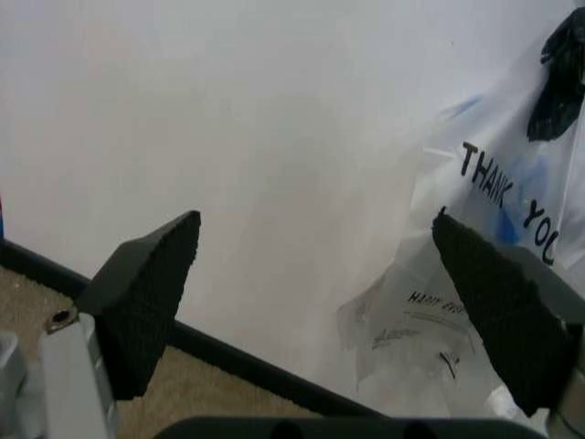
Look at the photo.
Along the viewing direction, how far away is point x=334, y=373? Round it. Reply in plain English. 58 cm or so.
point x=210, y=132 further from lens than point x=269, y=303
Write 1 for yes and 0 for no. 0
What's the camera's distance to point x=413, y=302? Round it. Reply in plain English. It's roughly 37 cm from the lens.
